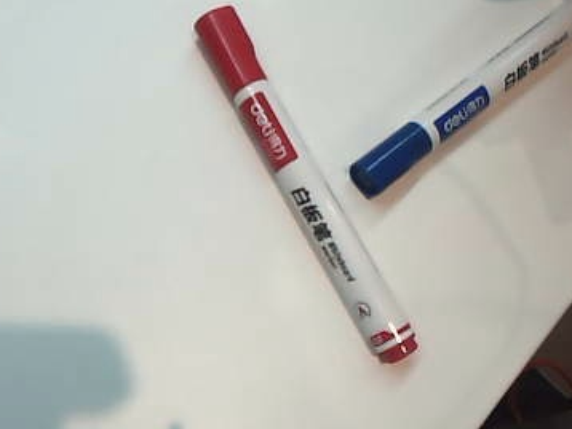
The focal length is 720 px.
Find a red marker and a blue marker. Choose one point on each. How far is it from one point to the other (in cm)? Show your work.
Red marker: at (307, 224), depth ≈ 26.1 cm
Blue marker: at (484, 93), depth ≈ 28.6 cm
Difference across the image ≈ 8.7 cm
Depth difference = 28.6 - 26.1 = 2.5 cm
Straight-line distance = sqrt(difference across the image^2 + depth difference^2) = sqrt(8.7^2 + 2.5^2) = 9.1 cm
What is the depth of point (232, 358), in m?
0.251
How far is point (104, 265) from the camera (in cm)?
24.8
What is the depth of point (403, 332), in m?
0.256
